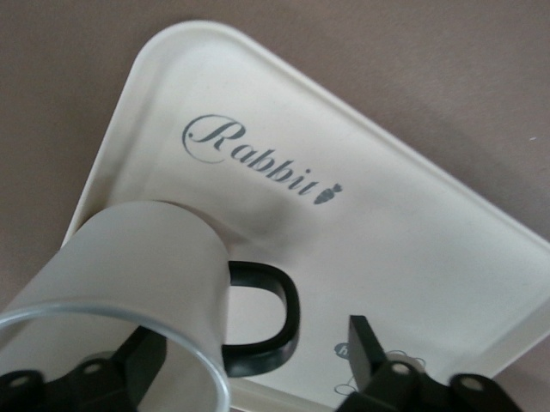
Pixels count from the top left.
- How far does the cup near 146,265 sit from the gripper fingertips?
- around 7.0cm
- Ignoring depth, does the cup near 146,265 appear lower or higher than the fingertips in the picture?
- higher
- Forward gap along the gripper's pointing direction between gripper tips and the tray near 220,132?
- around 0.8cm
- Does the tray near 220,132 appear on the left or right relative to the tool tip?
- left
